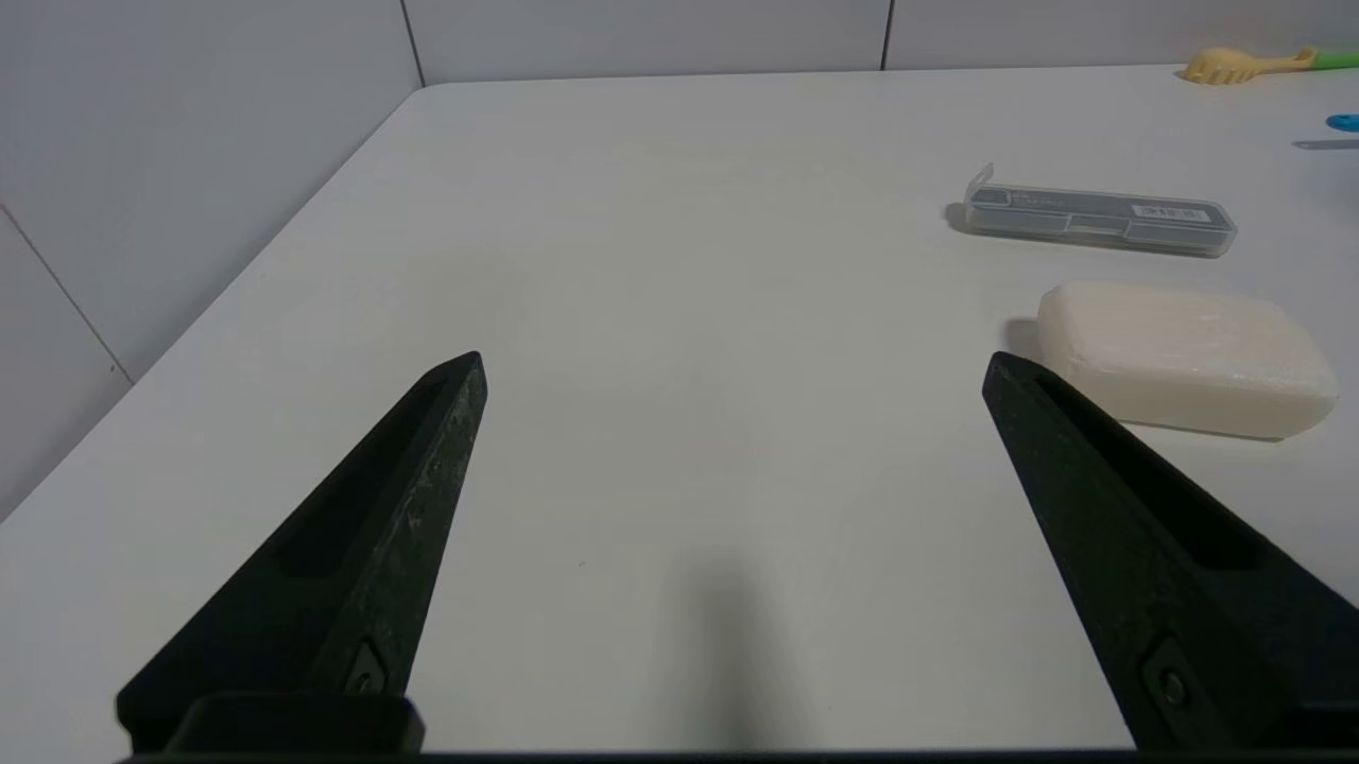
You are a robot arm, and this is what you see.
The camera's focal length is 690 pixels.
**Is the soap bar's width bigger than 2.7 cm? Write 1 for yes and 0 for no.**
1

**Let me know the depth of the soap bar. In cm, please.**
Approx. 26.7 cm.

